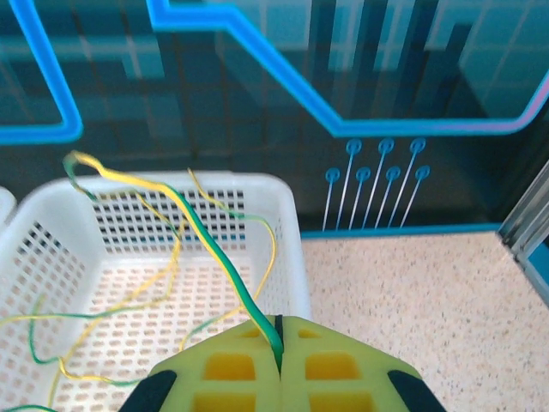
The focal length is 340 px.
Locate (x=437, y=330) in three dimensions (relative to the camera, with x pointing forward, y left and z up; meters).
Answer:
(0.350, -0.170, -0.127)

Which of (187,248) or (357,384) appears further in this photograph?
(187,248)

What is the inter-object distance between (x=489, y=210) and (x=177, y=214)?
1.352 feet

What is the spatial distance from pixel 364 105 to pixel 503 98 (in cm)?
14.5

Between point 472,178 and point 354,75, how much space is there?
0.709 ft

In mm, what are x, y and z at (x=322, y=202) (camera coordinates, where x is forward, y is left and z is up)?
(423, -59, 9)

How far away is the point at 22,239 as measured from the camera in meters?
0.30

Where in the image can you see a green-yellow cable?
[208,239]

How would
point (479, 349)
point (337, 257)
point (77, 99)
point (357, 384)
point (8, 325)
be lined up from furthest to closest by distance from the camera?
1. point (337, 257)
2. point (479, 349)
3. point (77, 99)
4. point (8, 325)
5. point (357, 384)

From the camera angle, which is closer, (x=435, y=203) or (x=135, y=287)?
(x=135, y=287)

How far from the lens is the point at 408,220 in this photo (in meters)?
0.46

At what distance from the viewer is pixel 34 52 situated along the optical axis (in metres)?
0.28

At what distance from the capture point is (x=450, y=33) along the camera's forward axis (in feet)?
0.96

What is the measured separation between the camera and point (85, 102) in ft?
1.02

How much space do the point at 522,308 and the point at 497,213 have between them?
0.469 feet

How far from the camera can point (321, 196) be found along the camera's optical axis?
41.6 centimetres

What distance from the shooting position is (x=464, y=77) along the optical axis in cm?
32.2

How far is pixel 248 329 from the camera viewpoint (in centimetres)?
8.1
